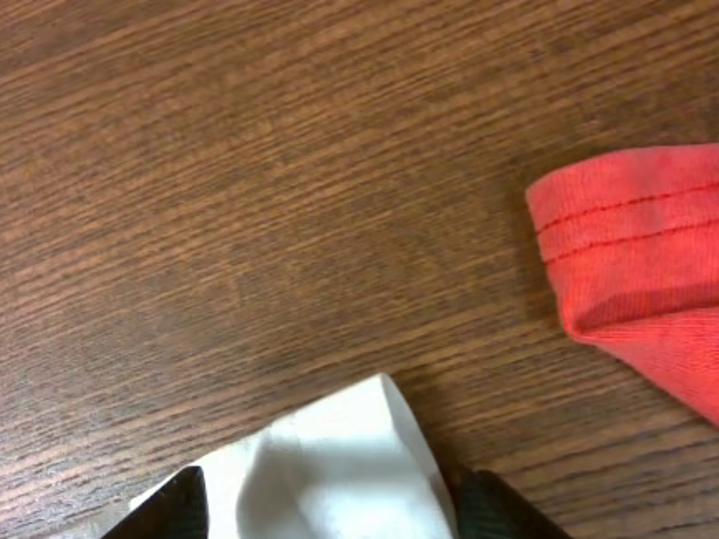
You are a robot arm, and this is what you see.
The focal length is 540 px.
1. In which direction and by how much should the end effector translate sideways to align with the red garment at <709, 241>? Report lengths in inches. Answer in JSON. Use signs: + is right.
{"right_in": 2.5}
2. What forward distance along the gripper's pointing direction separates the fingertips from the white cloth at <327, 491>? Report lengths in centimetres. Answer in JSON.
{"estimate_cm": 0.8}
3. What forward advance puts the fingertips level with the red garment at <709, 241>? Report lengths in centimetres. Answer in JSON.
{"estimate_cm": 1.8}
